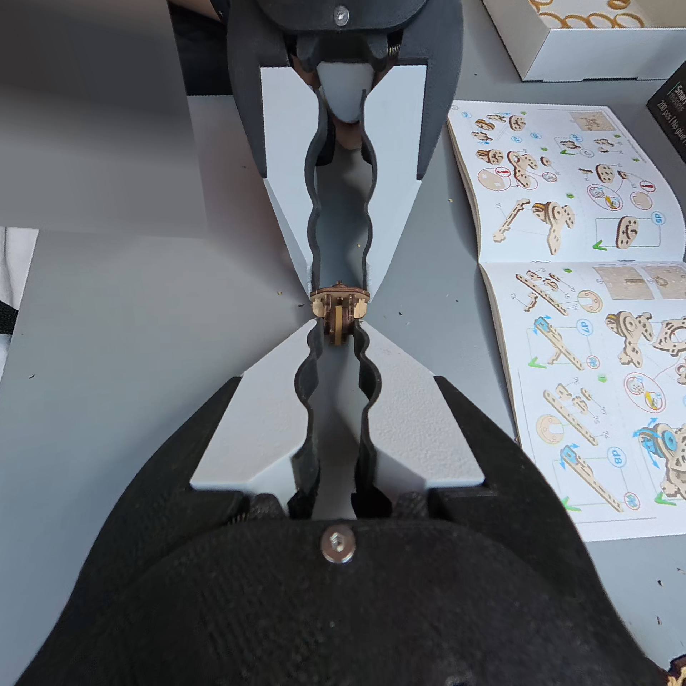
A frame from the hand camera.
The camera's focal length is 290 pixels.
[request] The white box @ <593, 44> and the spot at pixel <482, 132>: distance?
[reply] 12.1 cm
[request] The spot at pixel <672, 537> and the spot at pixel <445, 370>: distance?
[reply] 13.0 cm
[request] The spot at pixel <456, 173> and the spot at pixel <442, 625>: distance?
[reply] 24.3 cm
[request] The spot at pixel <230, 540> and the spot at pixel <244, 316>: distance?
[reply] 12.8 cm
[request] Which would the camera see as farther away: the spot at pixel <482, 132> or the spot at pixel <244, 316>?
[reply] the spot at pixel <482, 132>
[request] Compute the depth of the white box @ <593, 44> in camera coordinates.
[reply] 22.6 cm
